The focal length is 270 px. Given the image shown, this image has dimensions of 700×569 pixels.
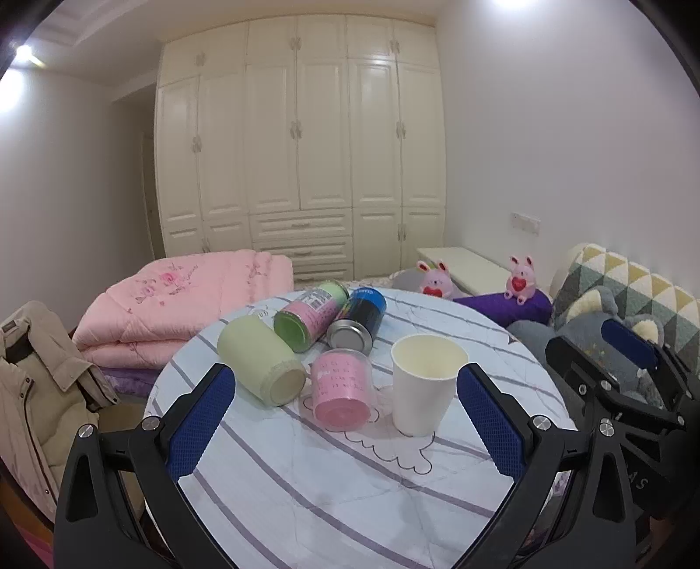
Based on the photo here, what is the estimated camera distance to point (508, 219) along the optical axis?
1314 mm

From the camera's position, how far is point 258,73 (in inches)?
58.16

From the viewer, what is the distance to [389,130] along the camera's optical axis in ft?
5.865

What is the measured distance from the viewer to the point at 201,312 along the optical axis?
0.824m

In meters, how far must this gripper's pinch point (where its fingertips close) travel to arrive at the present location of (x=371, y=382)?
0.148

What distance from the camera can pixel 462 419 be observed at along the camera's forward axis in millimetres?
243

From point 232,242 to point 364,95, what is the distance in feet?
5.015

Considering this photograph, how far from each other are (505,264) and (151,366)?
1.807 metres

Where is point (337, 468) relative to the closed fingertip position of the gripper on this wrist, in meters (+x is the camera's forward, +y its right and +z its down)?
(0.072, -0.006, 0.127)

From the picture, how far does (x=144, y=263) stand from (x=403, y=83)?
343.9cm

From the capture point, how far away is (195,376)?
0.314 m

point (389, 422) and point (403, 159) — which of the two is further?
point (403, 159)

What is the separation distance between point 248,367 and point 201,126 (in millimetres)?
2101

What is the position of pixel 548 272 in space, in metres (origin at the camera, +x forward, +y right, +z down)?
(1.027, 0.984, -0.075)

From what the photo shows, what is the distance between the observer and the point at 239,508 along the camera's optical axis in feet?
0.503

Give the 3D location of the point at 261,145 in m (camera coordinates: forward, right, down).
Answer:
(1.722, -0.605, -1.043)

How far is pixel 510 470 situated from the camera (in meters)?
0.057

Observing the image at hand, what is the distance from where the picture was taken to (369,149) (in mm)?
1835

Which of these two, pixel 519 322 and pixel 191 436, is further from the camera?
pixel 519 322

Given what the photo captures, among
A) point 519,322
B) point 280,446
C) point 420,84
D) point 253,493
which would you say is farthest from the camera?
point 420,84

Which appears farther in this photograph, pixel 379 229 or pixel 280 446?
pixel 379 229

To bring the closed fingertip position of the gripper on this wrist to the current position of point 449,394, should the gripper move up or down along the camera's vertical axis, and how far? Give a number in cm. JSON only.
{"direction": "down", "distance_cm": 5.7}

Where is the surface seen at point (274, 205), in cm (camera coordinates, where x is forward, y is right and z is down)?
(191.1, -51.8, -61.4)

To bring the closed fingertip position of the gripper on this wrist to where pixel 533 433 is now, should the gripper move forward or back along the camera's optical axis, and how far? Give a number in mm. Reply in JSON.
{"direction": "back", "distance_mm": 72}

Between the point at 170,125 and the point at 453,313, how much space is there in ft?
7.592

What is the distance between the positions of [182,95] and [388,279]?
214.5cm

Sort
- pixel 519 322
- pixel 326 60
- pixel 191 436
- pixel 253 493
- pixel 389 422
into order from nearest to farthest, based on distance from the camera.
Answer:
pixel 191 436
pixel 253 493
pixel 389 422
pixel 519 322
pixel 326 60
